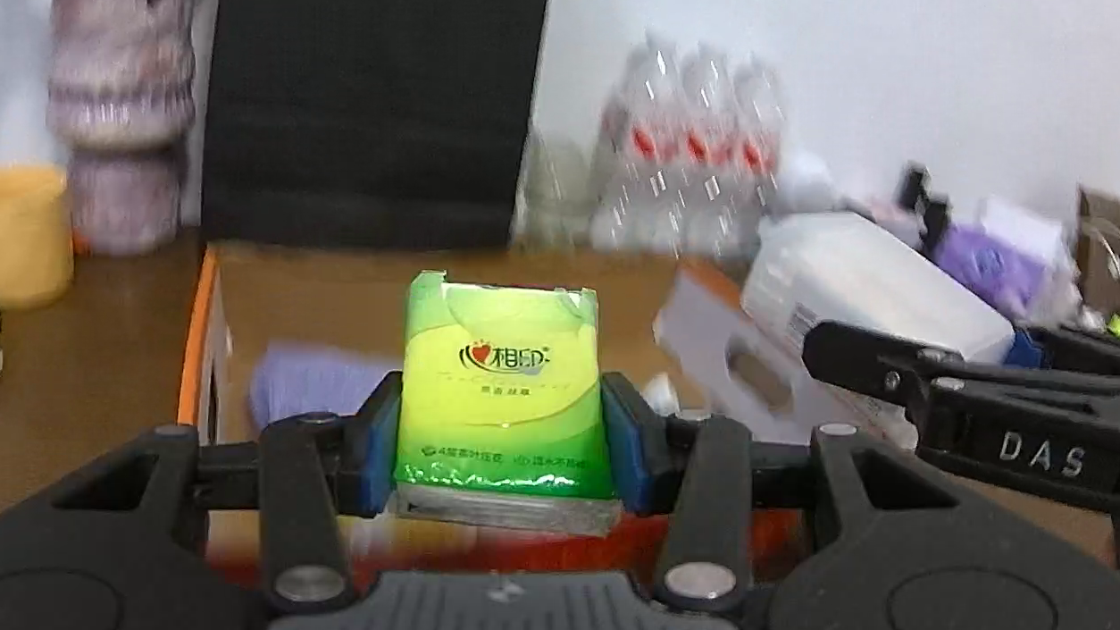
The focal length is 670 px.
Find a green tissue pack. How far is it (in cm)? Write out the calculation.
Pixel: (503, 386)
Endpoints: (403, 380), (600, 395)
Size in the image = sqrt((600 - 403)^2 + (395 - 380)^2) = 198 px
Actual size ≈ 4.1 cm
Depth = focal length * actual size / size in the image = 670 * 4.1 / 198 = 13.9 cm
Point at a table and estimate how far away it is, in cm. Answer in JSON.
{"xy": [20, 431], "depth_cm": 27.7}
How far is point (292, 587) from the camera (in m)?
0.058
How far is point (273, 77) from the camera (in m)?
0.472
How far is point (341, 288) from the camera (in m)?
0.399
